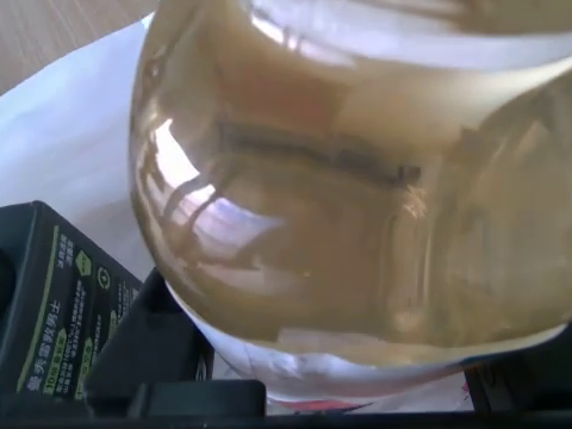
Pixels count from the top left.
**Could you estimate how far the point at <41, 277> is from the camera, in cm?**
about 11.5 cm

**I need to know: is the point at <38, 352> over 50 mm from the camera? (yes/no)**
yes

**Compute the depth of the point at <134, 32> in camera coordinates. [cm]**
about 20.4 cm

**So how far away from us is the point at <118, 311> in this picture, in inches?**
about 6.0 in

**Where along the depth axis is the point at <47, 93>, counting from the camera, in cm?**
about 19.4 cm

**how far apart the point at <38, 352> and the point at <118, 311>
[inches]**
about 1.8 in

